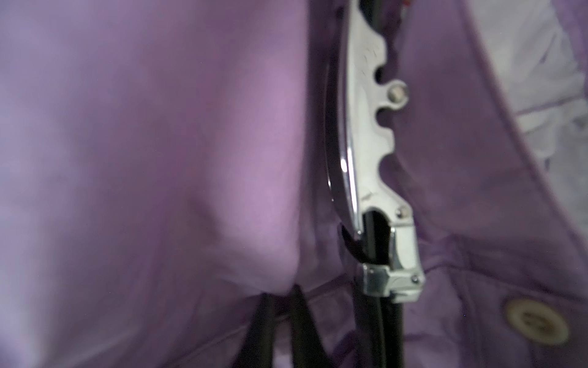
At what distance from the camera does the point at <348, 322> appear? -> 10.8 centimeters
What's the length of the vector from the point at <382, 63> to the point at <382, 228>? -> 5.0 centimeters
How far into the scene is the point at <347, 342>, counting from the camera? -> 10.8 centimeters
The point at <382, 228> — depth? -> 6.9 centimeters
